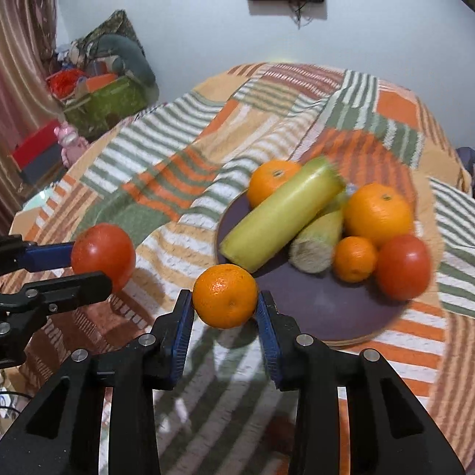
[request] I need to know which is nearer the camera, the dark purple plate or the small mandarin.
(A) the dark purple plate
(B) the small mandarin
[reply] (B) the small mandarin
[request] What would you say the width of the small mandarin is?
(A) 55 mm
(B) 33 mm
[reply] (B) 33 mm
